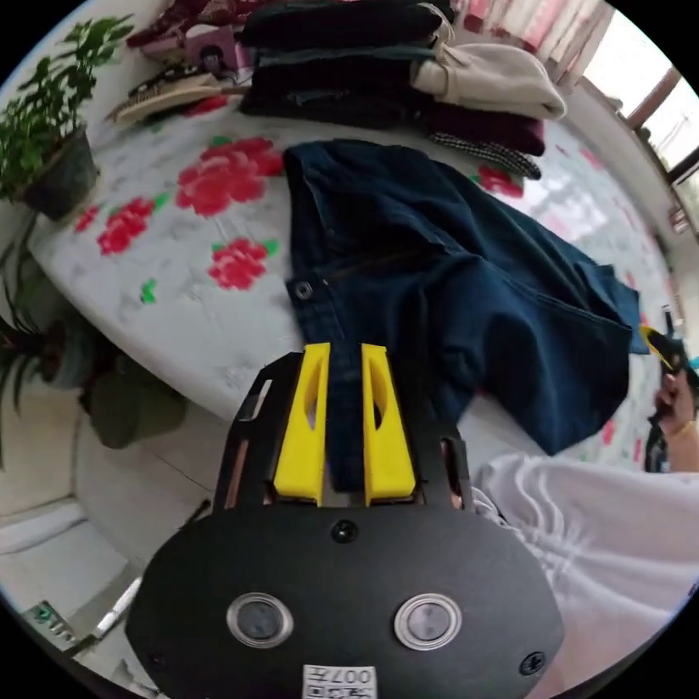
depth at the spot at pixel (478,164):
37 cm
the spot at pixel (170,220) range from camera:
28 cm
distance camera to the spot at pixel (311,323):
25 cm
the spot at pixel (506,219) distance from lens:
31 cm
the spot at pixel (465,163) depth:
37 cm
distance the spot at pixel (232,218) to the spot at pixel (465,163):
46 cm
